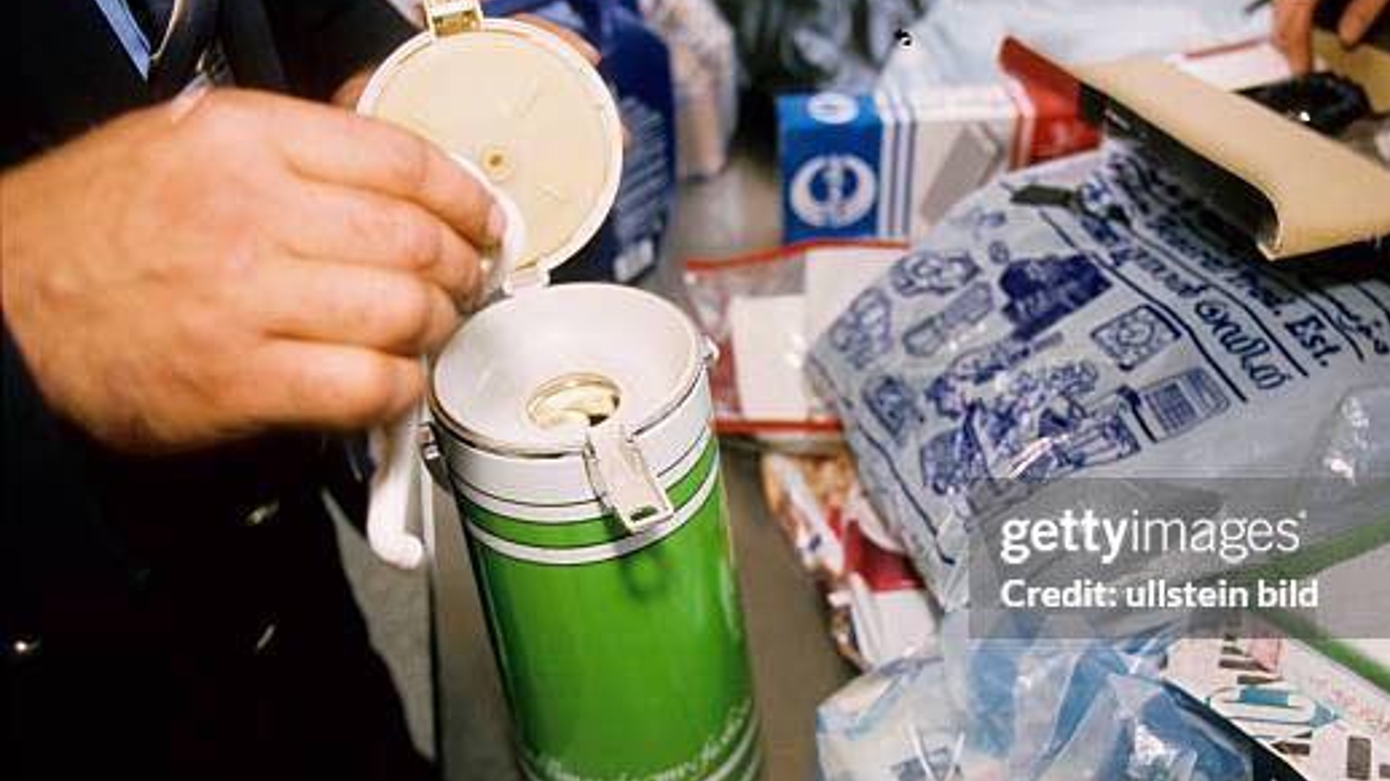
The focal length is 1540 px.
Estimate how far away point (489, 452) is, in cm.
60.6
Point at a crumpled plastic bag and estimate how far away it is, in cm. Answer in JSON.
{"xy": [1093, 6], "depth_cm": 111.1}
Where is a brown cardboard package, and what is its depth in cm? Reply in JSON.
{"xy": [1275, 151], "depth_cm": 73.9}
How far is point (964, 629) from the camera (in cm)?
71.2
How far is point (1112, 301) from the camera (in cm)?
76.6
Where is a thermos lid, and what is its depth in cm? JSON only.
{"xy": [503, 100], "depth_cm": 64.1}
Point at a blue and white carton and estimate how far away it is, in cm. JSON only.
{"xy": [908, 154], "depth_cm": 97.3}
